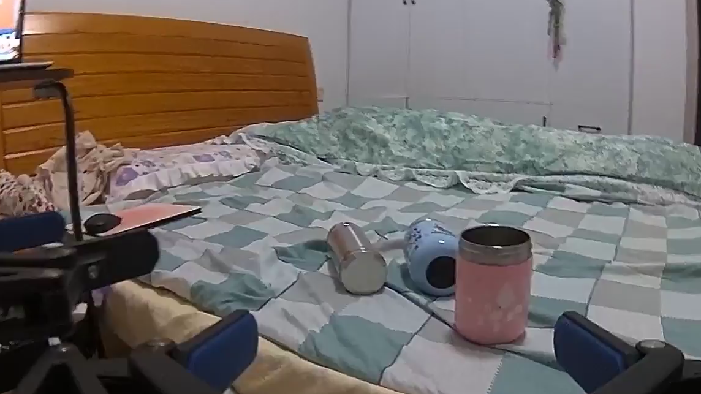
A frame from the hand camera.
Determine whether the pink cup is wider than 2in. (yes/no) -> Yes.
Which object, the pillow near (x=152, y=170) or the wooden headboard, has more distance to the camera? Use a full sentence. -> Given the pillow near (x=152, y=170) and the wooden headboard, the farther one from the lens is the wooden headboard.
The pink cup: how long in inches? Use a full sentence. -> Based on the photo, the length of the pink cup is estimated at 5.1in.
